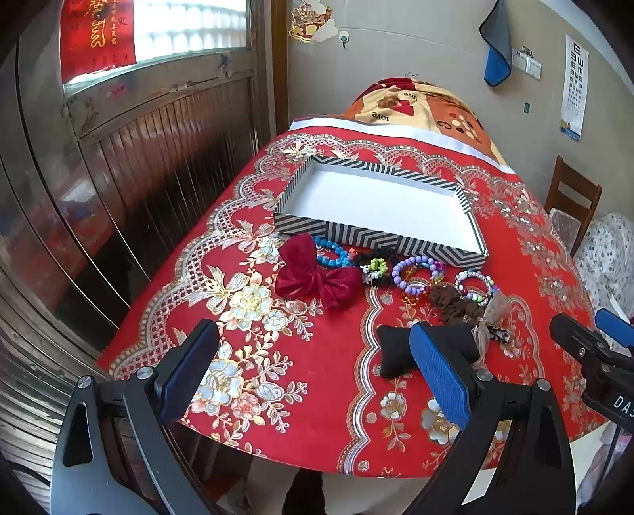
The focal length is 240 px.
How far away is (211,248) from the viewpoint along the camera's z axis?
347mm

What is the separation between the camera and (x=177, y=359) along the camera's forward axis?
7.5cm

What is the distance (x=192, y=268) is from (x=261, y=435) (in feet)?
0.788

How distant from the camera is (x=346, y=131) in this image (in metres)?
0.593

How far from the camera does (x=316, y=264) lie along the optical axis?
29.5 cm

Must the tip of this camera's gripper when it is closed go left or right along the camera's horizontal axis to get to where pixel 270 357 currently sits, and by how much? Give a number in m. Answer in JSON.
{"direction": "left", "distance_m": 0.045}

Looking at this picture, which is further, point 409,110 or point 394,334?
point 409,110

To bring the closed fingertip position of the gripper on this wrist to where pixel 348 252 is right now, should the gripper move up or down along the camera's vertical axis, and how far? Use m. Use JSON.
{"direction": "up", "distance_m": 0.045}

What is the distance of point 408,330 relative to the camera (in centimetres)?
23.6

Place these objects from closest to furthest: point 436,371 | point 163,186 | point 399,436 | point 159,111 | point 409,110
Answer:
point 436,371 → point 399,436 → point 159,111 → point 163,186 → point 409,110

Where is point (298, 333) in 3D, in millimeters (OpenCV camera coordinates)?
(-17, 81, 259)

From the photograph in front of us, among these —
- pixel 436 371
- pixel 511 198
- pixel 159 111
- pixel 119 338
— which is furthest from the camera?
pixel 511 198

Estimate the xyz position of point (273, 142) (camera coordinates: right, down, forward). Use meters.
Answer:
(-0.111, -0.320, 0.607)

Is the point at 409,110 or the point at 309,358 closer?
the point at 309,358

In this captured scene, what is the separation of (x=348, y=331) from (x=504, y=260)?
1.065 feet

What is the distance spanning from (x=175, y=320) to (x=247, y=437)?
6.51 inches

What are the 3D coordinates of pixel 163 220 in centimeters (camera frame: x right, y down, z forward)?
(-31.8, -8.3, 44.4)

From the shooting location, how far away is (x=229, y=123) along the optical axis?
60.5cm

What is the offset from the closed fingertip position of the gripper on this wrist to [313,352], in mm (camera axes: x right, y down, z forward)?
(0, 63, 114)

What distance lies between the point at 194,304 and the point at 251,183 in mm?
291

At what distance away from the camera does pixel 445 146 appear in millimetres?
559

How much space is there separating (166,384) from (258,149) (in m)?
0.907

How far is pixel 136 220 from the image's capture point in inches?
14.26

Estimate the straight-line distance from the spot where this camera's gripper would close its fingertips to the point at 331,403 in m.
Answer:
0.129

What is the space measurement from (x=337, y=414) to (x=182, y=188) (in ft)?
1.748

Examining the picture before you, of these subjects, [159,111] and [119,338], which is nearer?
[119,338]

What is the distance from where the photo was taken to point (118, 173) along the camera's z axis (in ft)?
0.961
